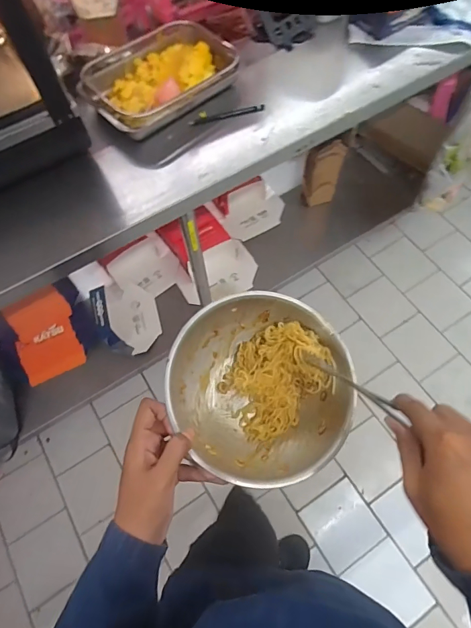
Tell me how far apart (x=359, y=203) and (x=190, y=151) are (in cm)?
138.0

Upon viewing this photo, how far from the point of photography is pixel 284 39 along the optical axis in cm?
91.8

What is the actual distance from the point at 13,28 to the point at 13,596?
1528mm

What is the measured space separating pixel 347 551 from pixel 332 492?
171 mm

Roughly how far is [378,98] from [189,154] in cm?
43.8

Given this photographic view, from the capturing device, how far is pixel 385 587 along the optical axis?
1.161 m

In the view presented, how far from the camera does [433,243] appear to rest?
1.677 metres

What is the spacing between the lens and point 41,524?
1.343 meters

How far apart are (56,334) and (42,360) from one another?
92 millimetres

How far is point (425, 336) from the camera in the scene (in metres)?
1.530

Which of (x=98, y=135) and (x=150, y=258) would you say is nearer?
(x=98, y=135)

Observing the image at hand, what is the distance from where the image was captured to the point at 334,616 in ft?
0.911

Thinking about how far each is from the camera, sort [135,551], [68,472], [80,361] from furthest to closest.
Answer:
[68,472] → [80,361] → [135,551]

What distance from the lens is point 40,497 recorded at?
136.8 cm

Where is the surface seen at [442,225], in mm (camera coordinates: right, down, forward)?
(868, -370, 1657)

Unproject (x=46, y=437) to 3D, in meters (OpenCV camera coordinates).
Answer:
(-0.677, 0.442, 1.418)

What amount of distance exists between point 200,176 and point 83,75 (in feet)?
1.039

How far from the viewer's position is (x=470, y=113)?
1.179 meters

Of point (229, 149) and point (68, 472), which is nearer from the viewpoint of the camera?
point (229, 149)

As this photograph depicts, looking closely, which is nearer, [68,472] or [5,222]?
[5,222]

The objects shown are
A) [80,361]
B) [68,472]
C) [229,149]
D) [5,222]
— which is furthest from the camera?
[68,472]

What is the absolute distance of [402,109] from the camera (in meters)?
1.531

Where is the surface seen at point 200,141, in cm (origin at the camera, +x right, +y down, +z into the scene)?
(-7.0, -34.7, 79.7)
